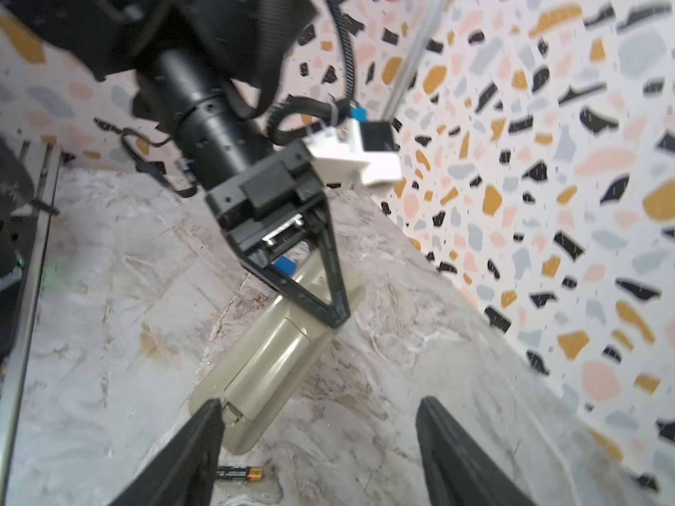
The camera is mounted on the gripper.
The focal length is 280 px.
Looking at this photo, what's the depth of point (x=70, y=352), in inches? 10.9 in.
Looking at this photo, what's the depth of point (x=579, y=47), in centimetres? 52.5 cm.
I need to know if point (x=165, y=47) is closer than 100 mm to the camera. No.
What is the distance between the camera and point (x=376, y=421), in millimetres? 359 mm.
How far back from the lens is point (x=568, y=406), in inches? 21.7 in.
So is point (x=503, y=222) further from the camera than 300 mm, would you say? Yes.
